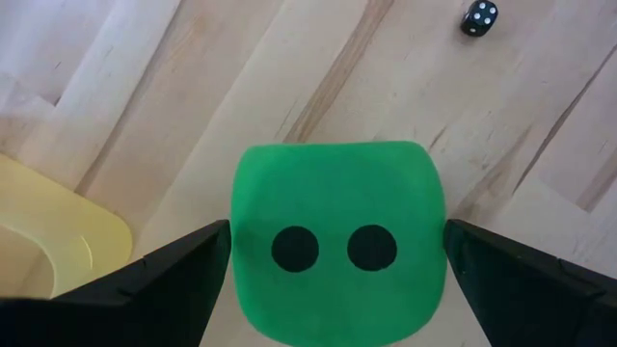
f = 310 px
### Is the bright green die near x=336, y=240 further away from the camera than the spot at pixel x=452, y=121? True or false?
false

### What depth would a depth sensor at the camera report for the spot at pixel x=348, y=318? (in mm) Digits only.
112

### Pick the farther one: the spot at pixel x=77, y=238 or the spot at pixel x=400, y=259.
spot at pixel x=77, y=238

